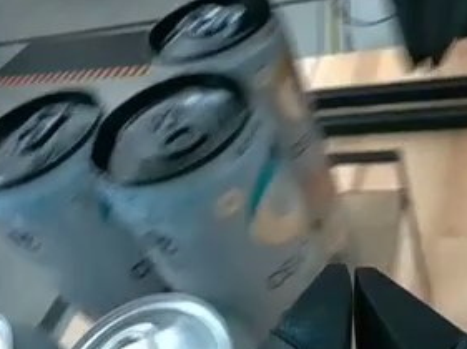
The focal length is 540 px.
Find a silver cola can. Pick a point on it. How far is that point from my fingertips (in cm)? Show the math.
Where the fingertips would meet: at (352, 288), depth ~ 11.0 cm
Silver cola can: at (200, 188), depth ~ 14.8 cm
Ahead = object depth - fingertip depth = 14.8 - 11.0 = 3.8 cm
Right of the fingertips ~ -3.8 cm
Down from the fingertips ~ -2.1 cm
Straight-line distance = sqrt(ahead**2 + right**2 + down**2) = sqrt(3.8**2 + (-3.8)**2 + (-2.1)**2) = 5.8 cm
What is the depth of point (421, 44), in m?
0.161
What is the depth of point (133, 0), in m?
3.463
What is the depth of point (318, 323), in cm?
7.7
